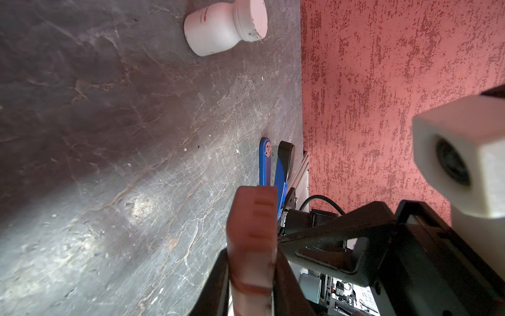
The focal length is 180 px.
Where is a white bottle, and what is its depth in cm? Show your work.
Location: (223, 23)
Edge pixels: (185, 37), (266, 12)
Span in pixels = sqrt((266 - 185)^2 + (37 - 12)^2) = 85 px
Physical span: about 7.7 cm
Depth = focal length * physical span / span in pixels = 180 * 7.7 / 85 = 16.3 cm
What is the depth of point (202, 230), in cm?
21.1
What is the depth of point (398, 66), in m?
0.475
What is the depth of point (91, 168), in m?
0.116
